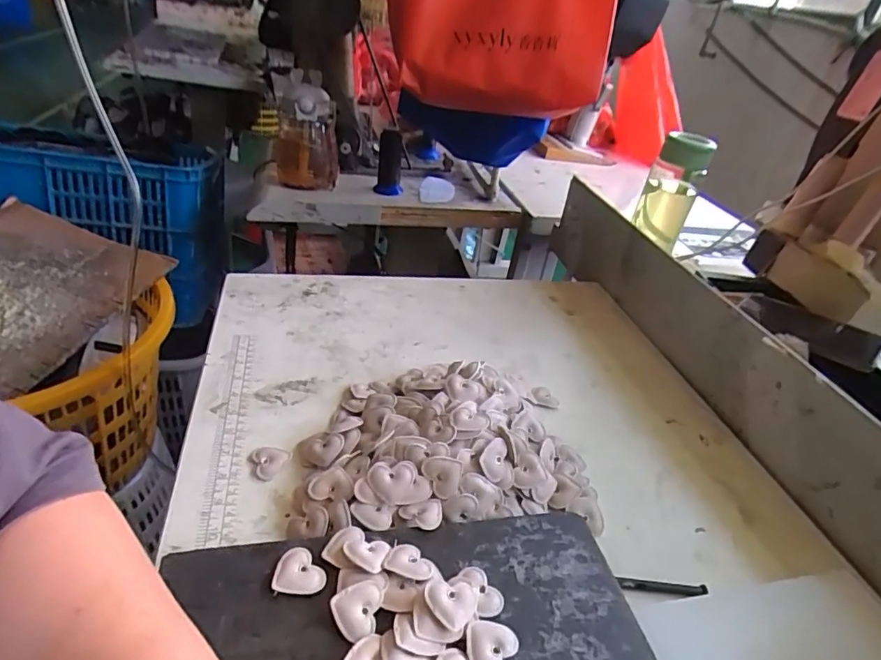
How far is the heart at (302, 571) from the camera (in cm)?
34.3
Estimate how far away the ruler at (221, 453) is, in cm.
49.4
